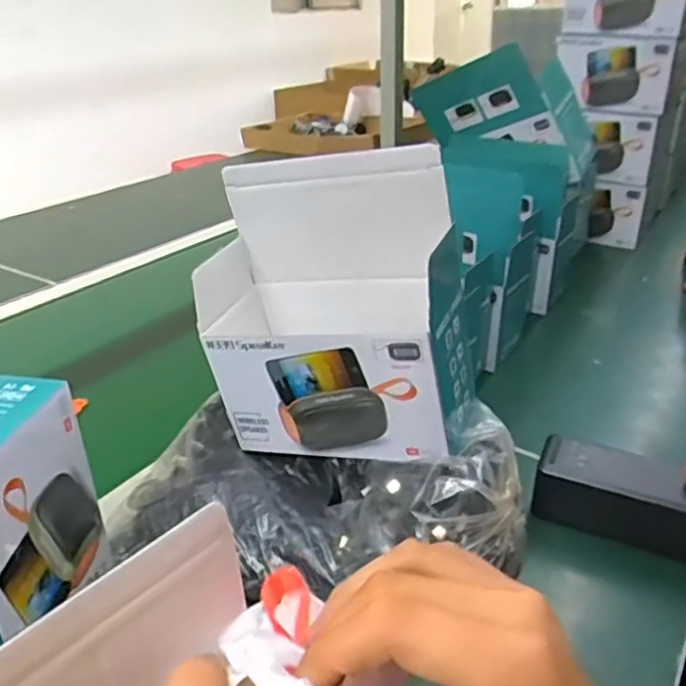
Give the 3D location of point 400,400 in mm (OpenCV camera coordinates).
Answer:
(38, 38, 436)

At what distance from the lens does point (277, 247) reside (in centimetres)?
51.6

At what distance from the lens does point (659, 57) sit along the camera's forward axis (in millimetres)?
952

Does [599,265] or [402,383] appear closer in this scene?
[402,383]

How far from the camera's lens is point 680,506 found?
0.470 metres

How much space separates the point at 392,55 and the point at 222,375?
1320 millimetres

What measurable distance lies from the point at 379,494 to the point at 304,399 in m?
0.094

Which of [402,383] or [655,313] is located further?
[655,313]

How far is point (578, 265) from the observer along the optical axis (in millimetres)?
1161

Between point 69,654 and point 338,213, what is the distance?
0.345m

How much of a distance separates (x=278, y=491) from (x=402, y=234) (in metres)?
0.209

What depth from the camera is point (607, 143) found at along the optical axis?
1062mm

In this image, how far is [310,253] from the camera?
514 mm

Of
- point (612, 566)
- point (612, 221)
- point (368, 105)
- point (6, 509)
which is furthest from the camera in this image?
point (368, 105)

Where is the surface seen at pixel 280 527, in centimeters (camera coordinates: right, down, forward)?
(-4.3, 12.7, 45.5)

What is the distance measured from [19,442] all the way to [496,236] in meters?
0.478

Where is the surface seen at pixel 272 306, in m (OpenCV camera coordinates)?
(-0.058, -0.030, 0.542)

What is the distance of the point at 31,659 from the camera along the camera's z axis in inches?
8.37

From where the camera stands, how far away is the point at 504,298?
2.279ft

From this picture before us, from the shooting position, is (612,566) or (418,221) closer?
(418,221)

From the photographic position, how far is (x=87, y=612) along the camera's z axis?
0.226 metres

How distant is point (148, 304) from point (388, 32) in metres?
1.073

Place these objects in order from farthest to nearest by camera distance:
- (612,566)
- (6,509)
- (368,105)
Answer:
(368,105)
(612,566)
(6,509)
